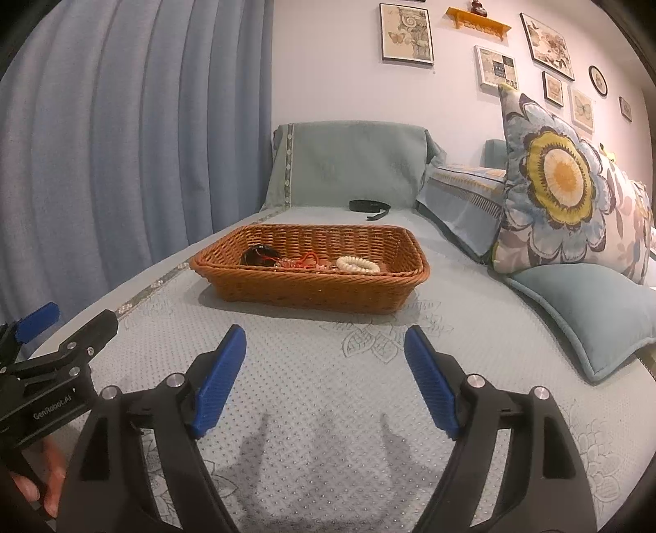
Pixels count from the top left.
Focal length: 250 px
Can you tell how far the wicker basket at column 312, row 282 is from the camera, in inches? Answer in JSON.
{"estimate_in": 10.0}
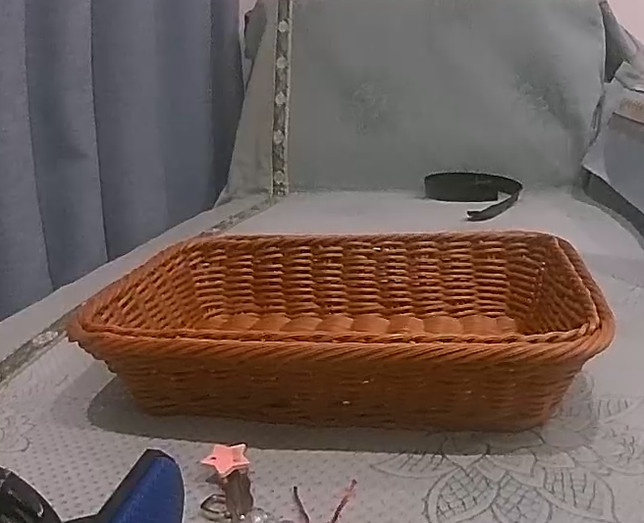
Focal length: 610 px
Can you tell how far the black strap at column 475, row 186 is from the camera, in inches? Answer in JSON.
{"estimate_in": 42.3}
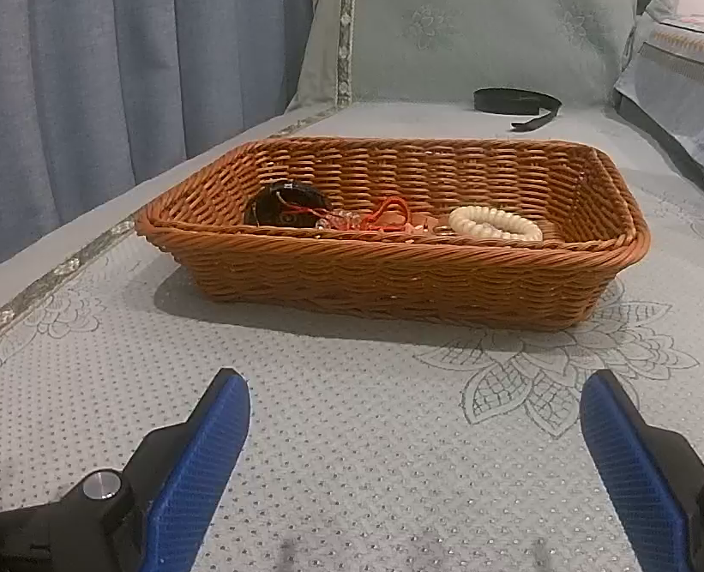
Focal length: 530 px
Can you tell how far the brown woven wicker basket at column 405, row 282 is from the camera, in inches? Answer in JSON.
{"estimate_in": 10.6}
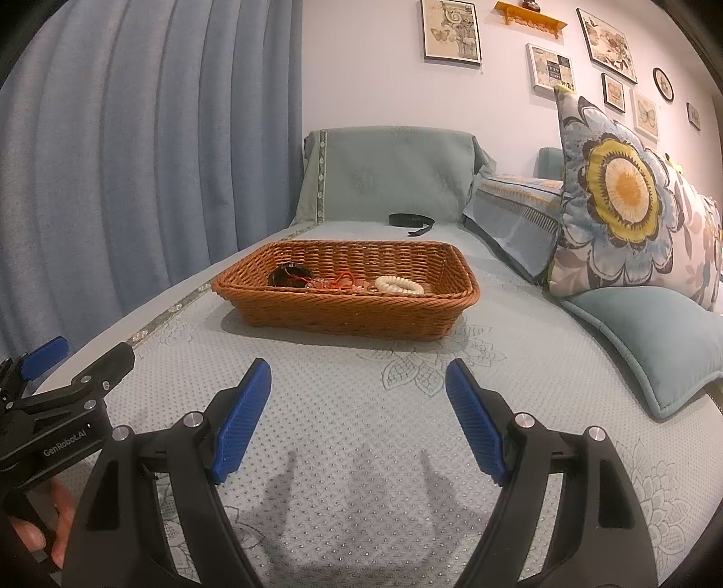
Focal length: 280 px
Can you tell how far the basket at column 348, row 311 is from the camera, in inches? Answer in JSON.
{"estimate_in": 10.5}
